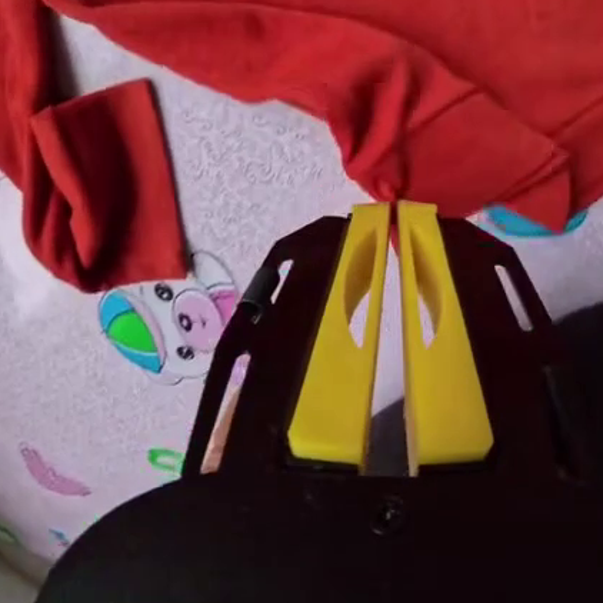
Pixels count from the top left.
[request] What's the camera's distance to the spot at pixel x=359, y=53? Measure in centimetres. A rough figure will do. Tell me briefly.
[reply] The depth is 14 centimetres.
[request] What's the z-distance of the spot at pixel x=353, y=243 from the camera? Measure in centimetres. A rough figure will do. Tell me briefly.
[reply] I'd estimate 10 centimetres.
[request] Check whether the spot at pixel x=115, y=306 lies at a greater depth than the spot at pixel x=145, y=207.
[reply] Yes.
[request] Which would the camera see as farther away: the spot at pixel x=333, y=275 or the spot at pixel x=570, y=73? Tell me briefly.
[reply] the spot at pixel x=570, y=73
[request] distance the spot at pixel x=146, y=339 and the spot at pixel x=145, y=207
Measure in centimetres. A rough figure will do. Tell me briefly.
[reply] ~9 centimetres
